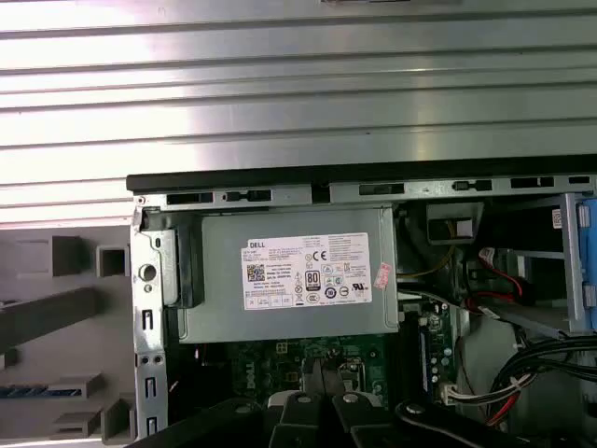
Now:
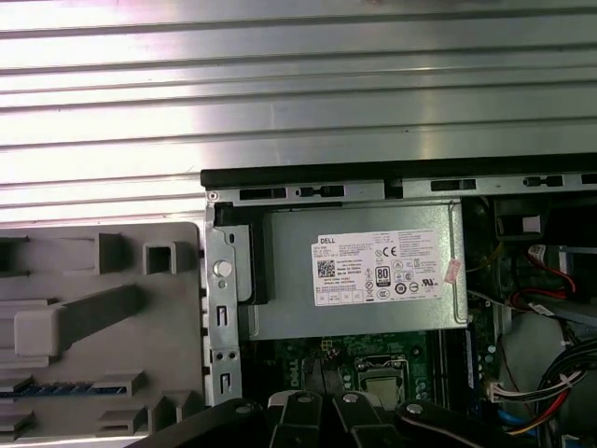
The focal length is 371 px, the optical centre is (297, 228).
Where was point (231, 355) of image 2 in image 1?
[157, 359]
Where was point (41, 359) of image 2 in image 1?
out of view
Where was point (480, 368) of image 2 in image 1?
[436, 370]
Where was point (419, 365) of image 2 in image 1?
[375, 368]
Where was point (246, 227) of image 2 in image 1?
[173, 231]
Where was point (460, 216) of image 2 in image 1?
[391, 220]
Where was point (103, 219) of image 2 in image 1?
[63, 222]
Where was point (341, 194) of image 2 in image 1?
[268, 199]
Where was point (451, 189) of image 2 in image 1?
[380, 193]
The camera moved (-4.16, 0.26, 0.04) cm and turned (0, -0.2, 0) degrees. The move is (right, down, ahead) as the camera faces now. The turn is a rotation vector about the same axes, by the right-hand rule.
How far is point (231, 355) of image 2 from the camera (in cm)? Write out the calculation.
Match in image 1: (157, 359)
Lens distortion: small
Without the rotation = (157, 359) rotated by (0, 0.2, 0) degrees = (158, 359)
Disparity in x = 158 − 231 = -73 px
Pixels from centre = 158 − 297 = -139 px
Depth = (focal length × move right − pixels from centre × move ahead) ÷ disparity = (371 × (-4.16) − (-139) × 0.04) ÷ (-73) = (-1543.36 − (-5.56)) ÷ (-73) = -1537.8 ÷ (-73) = 21.1 cm
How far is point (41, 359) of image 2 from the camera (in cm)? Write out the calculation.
Match in image 1: out of view, so can't triangulate
Depth by eye ≈ 35.4 cm
